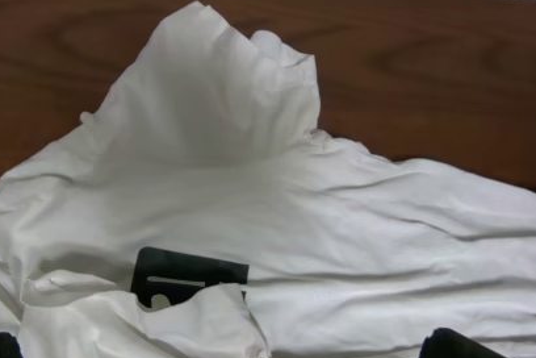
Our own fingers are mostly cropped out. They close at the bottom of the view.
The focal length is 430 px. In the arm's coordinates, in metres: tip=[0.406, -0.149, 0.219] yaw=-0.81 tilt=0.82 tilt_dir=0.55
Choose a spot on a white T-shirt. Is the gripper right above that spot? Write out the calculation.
White T-shirt: pixel (393, 249)
Where the gripper would land: (152, 351)
Gap right in the image ≈ 0.197 m
Gap up in the image ≈ 0.084 m
Image right, in the arm's axes = (cos(yaw), sin(yaw)) = (cos(-0.81), sin(-0.81)) = (0.689, -0.724)
Image up, in the arm's axes = (-sin(yaw), cos(yaw)) = (0.724, 0.689)
Move = gap right × image right + gap up × image up = 0.197 × (0.689, -0.724) + 0.084 × (0.724, 0.689) = (0.197, -0.085) m
Goal = tip + move = (0.406, -0.149) + (0.197, -0.085) = (0.603, -0.234) m
Distance to move = √(0.197² + (-0.085)²) = 0.215 m
Lined up (within 0.02 m)? 0.215 ≥ 0.02, so no
